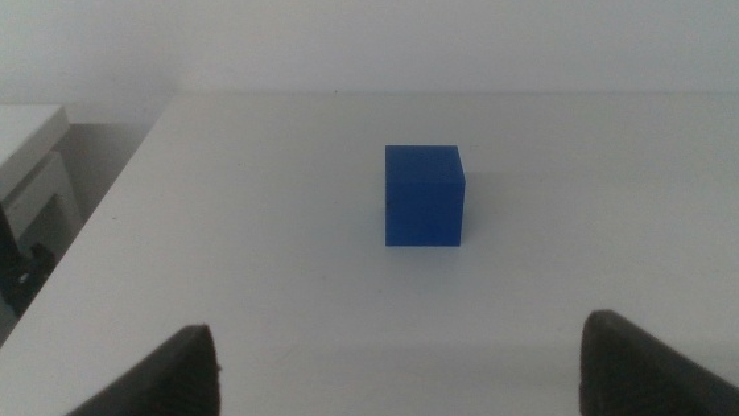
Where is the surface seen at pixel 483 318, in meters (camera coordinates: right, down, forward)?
(0.065, 0.063, 0.340)

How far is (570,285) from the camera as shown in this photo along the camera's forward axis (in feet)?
1.192

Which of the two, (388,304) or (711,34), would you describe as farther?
(711,34)

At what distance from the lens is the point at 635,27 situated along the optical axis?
0.588m

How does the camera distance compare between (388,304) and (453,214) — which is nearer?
(388,304)

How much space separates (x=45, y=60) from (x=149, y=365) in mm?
618

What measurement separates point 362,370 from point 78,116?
0.490 m

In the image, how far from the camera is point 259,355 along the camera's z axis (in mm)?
319

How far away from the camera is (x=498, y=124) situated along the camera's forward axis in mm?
563

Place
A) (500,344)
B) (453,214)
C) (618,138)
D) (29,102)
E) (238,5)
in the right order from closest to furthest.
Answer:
(500,344) → (453,214) → (618,138) → (238,5) → (29,102)

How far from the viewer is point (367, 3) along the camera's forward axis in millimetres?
581

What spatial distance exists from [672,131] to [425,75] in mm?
242

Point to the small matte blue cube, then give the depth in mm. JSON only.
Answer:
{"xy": [424, 196], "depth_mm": 370}

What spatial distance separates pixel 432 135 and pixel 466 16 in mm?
134

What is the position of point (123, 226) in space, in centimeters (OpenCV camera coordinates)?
(-17.2, 1.3, 42.4)

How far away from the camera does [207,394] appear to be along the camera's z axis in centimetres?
11.3

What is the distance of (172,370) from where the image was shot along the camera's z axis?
0.098m

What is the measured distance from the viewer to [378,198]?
451 millimetres
